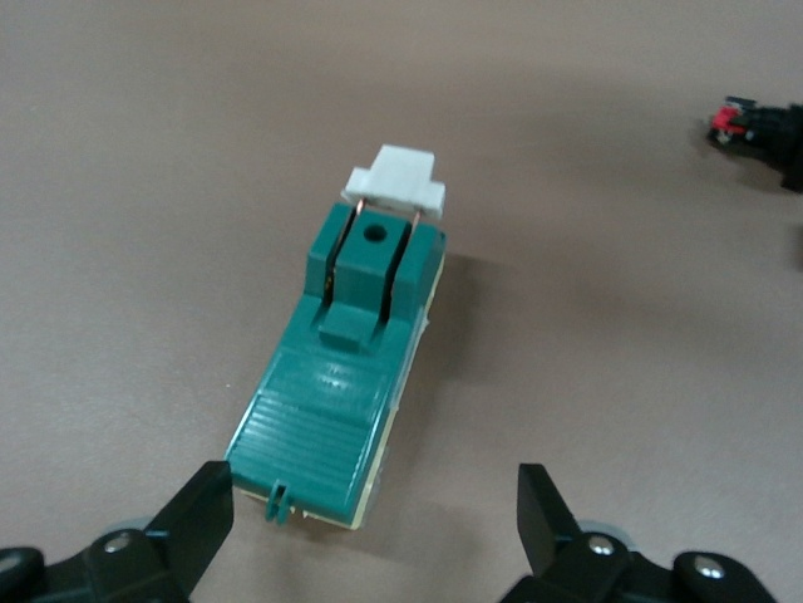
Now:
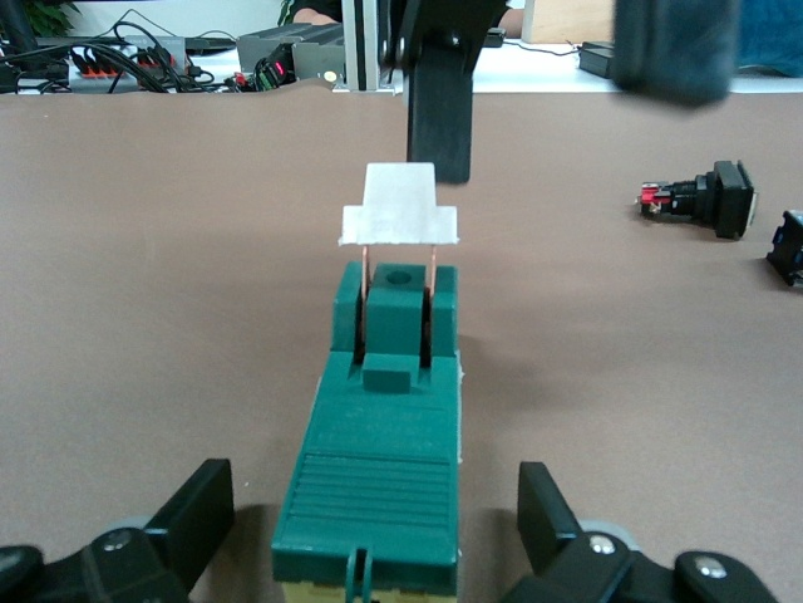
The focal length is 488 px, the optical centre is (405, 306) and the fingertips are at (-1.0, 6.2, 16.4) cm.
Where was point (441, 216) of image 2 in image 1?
[430, 189]
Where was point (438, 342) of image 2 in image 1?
[397, 304]
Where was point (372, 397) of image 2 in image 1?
[325, 351]
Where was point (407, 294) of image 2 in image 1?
[376, 256]
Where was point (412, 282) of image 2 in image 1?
[387, 239]
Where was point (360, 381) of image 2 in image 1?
[318, 335]
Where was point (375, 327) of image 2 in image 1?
[342, 283]
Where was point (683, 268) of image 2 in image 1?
[716, 223]
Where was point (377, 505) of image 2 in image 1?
[302, 452]
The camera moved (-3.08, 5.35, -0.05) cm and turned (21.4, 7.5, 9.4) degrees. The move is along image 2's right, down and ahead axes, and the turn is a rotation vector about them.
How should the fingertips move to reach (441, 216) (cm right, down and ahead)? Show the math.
Same point in image 1: (430, 189)
Lens distortion: small
Without the rotation = (430, 189) rotated by (-21.4, -7.5, -9.4) degrees = (361, 376)
Disparity in y = 376 - 216 = 160 px
Pixels from centre = 376 - 306 = 70 px
Depth = (focal length * move down - pixels from centre * move ahead) / disparity = (488 * 5.35 - 70 * (-0.05)) / 160 = (2610.8 - (-3.5)) / 160 = 2614.3 / 160 = 16.3 cm
Right of the camera = (x - centre x) * depth / focal length = (441 - 405) * 16.3 / 488 = 1.2 cm
Down from the camera = (y - centre y) * depth / focal length = (216 - 306) * 16.3 / 488 = -3.0 cm
Offset = (right, down, depth) - fingertips = (1.2, -3.0, 16.3) - (-1.0, 6.2, 16.4) = (2.2, -9.2, -0.1) cm
Between the fingers? no
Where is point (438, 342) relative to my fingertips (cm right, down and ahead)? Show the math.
Same point in image 1: (397, 304)
Lens distortion: small
Without the rotation = (397, 304) rotated by (-21.4, -7.5, -9.4) degrees = (345, 503)
Disparity in y = 503 - 342 = 161 px
Pixels from centre = 503 - 306 = 197 px
Depth = (focal length * move down - pixels from centre * move ahead) / disparity = (488 * 5.35 - 197 * (-0.05)) / 161 = (2610.8 - (-9.85)) / 161 = 2620.65 / 161 = 16.3 cm
Right of the camera = (x - centre x) * depth / focal length = (438 - 405) * 16.3 / 488 = 1.1 cm
Down from the camera = (y - centre y) * depth / focal length = (342 - 306) * 16.3 / 488 = 1.2 cm
Offset = (right, down, depth) - fingertips = (1.1, 1.2, 16.3) - (-1.0, 6.2, 16.4) = (2.1, -5.0, -0.1) cm
Between the fingers? no
